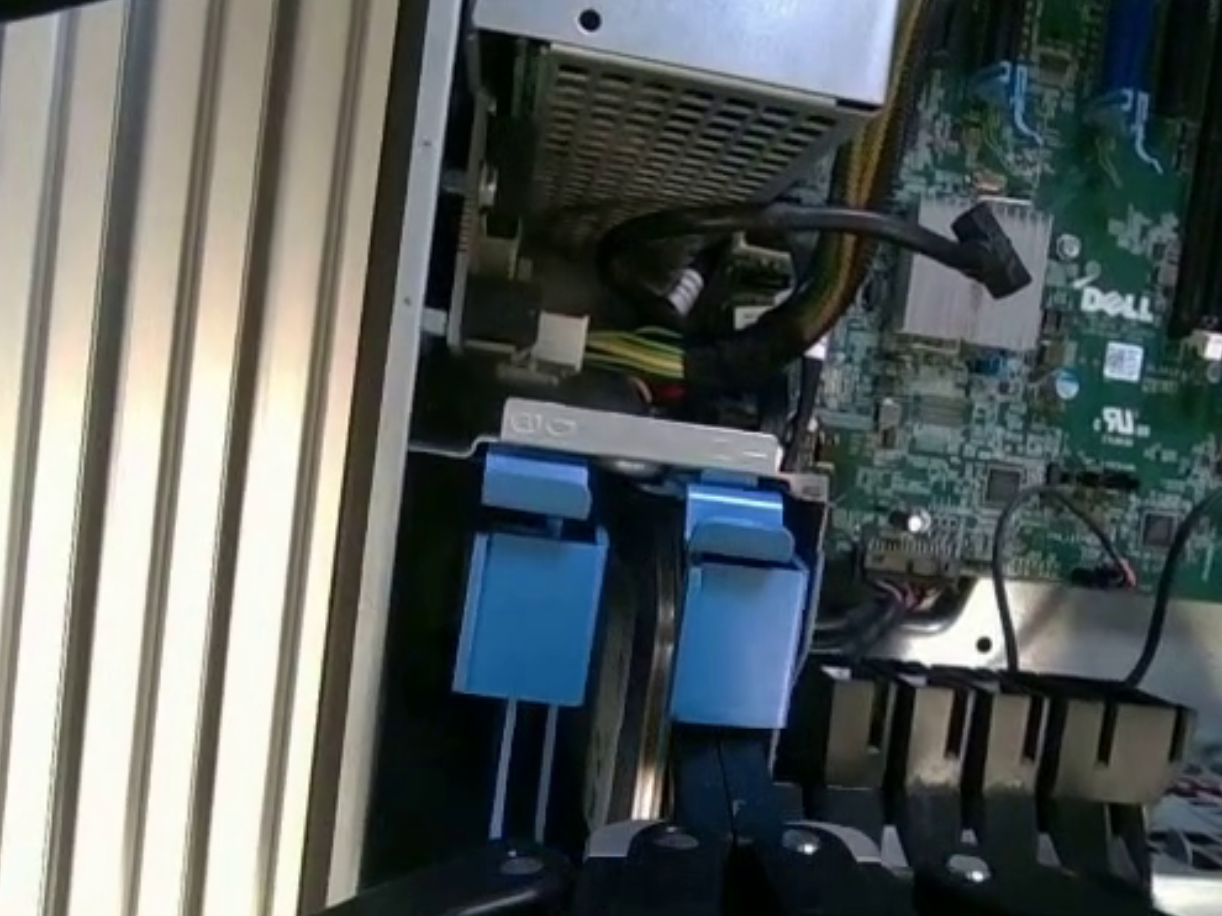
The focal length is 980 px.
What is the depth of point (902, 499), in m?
0.31
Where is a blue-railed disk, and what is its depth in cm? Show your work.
Pixel: (741, 616)
Endpoints: (734, 728), (751, 484)
Size in pixels = sqrt((751 - 734)^2 + (728 - 484)^2) = 245 px
Physical size ≈ 4.0 cm
Distance from the camera = focal length * physical size / size in pixels = 980 * 4.0 / 245 = 16.0 cm
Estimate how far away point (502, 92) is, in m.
0.16
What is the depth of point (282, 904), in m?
0.32
